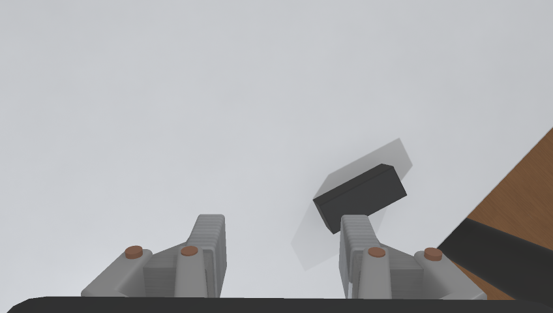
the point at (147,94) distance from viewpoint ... 14.9in
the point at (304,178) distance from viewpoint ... 15.6in
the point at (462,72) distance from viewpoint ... 15.8in
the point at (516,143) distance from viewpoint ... 16.1in
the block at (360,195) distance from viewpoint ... 14.4in
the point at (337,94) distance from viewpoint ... 15.5in
